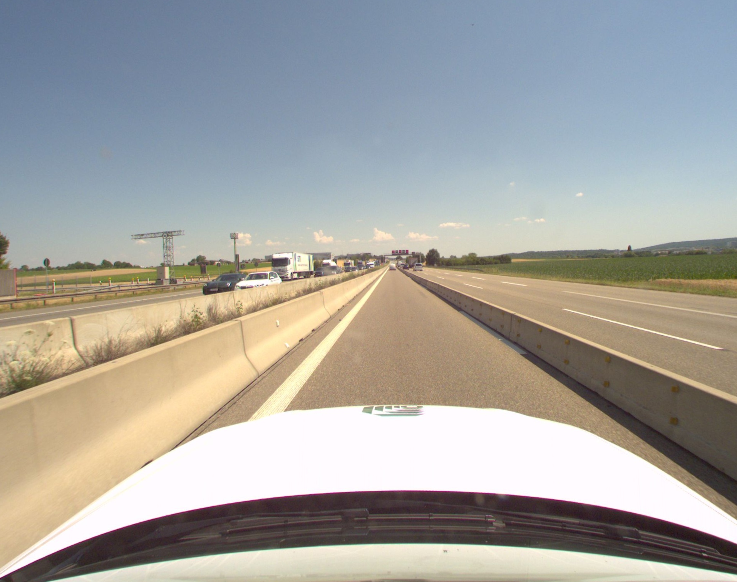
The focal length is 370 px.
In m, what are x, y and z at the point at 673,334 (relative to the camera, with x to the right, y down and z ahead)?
(6.50, 0.91, 7.70)

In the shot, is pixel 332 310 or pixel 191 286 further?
pixel 191 286

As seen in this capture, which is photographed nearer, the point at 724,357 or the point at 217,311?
the point at 724,357

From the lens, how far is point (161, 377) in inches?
138

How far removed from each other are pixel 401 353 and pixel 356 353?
0.80 m

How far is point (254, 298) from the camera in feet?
46.0

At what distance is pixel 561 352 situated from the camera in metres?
5.28

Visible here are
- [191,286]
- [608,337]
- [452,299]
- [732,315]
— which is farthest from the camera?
[191,286]

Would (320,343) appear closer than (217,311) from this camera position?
Yes

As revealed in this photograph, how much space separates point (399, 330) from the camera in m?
8.84

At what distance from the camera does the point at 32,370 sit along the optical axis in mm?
5077

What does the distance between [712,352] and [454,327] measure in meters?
4.76

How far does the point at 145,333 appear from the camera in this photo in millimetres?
7858

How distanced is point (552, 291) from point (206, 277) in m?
46.9

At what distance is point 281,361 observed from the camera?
6.26 metres

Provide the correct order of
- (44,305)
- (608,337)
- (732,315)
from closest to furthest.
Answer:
(608,337)
(732,315)
(44,305)

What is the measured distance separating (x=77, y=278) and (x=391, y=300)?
4809 cm

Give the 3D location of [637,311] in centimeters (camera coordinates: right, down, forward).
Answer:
(838, 64, 1128)

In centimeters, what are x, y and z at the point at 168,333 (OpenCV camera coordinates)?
(-411, 83, 802)

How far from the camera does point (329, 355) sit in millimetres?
6690

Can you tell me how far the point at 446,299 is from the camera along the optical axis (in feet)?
54.4

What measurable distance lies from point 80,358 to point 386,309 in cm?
851

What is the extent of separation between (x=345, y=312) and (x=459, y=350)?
6261 millimetres
